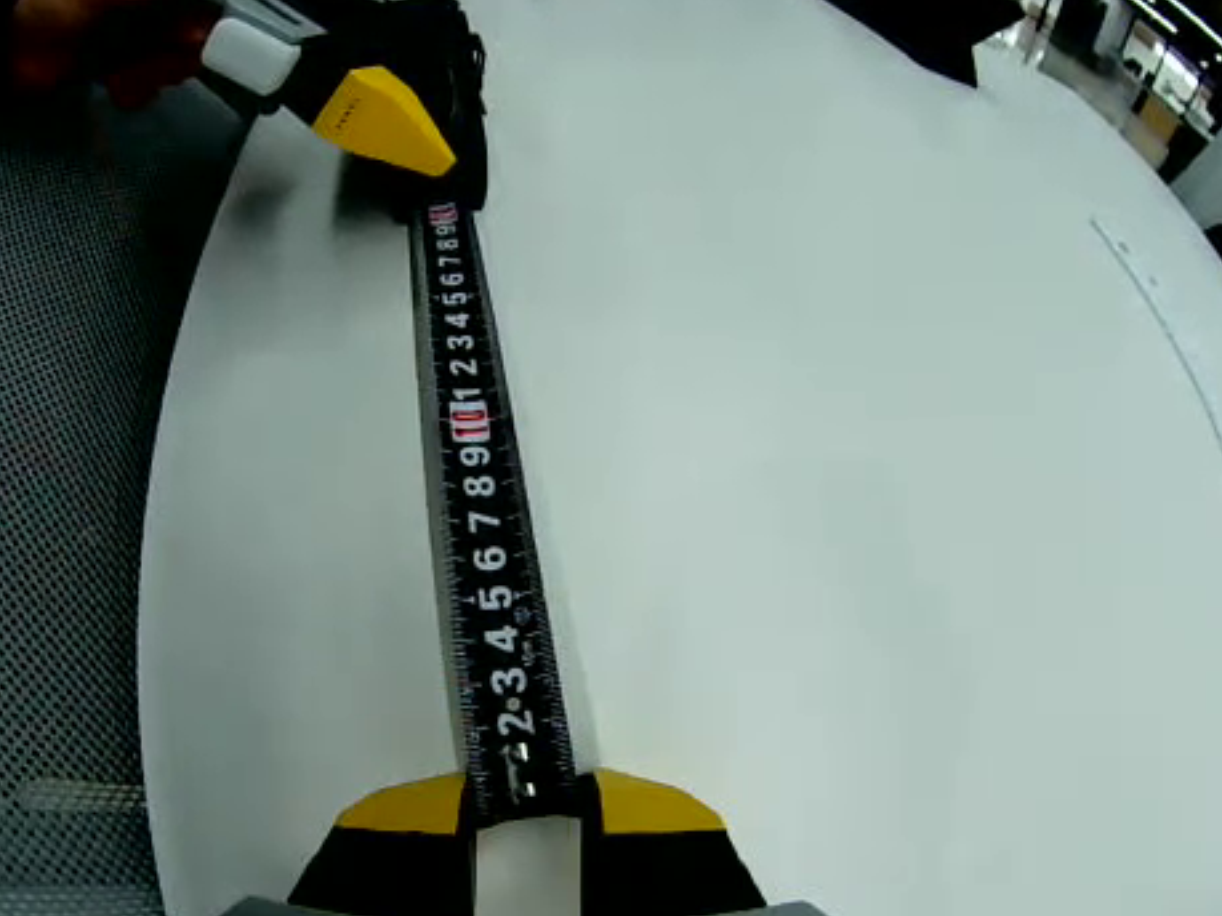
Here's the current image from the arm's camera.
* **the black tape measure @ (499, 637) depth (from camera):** 12 centimetres.
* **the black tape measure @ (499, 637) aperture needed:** 2 centimetres.
